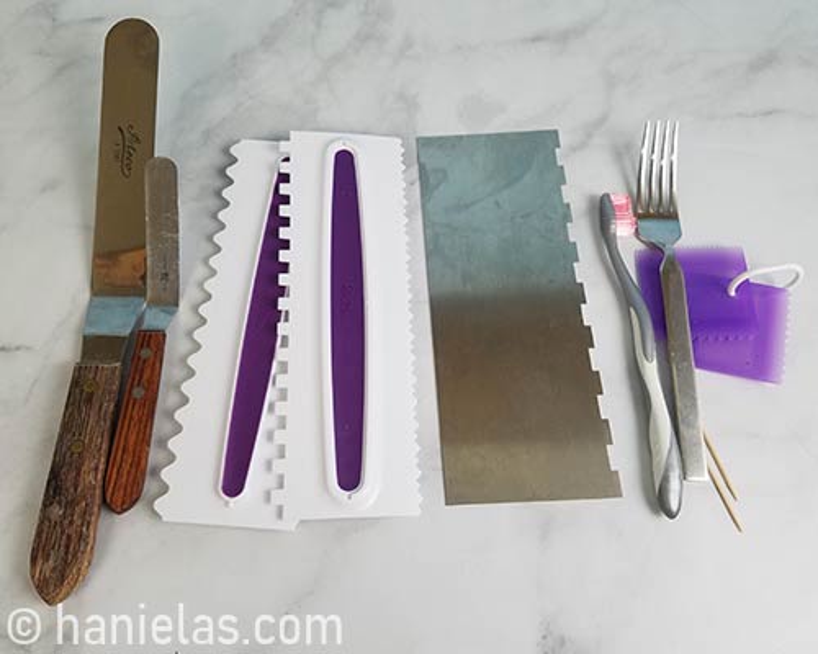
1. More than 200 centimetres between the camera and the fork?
no
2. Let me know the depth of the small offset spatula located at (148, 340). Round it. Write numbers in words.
sixty-seven centimetres
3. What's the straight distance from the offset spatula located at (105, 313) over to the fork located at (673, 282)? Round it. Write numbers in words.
thirty-two centimetres
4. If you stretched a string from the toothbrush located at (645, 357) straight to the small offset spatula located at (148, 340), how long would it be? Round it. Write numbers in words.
twenty-seven centimetres
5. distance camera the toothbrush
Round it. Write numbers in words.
sixty-eight centimetres
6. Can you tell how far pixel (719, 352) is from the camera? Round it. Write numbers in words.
seventy centimetres
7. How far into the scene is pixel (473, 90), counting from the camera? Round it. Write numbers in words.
seventy-nine centimetres
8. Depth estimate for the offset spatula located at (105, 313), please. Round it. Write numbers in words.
sixty-eight centimetres
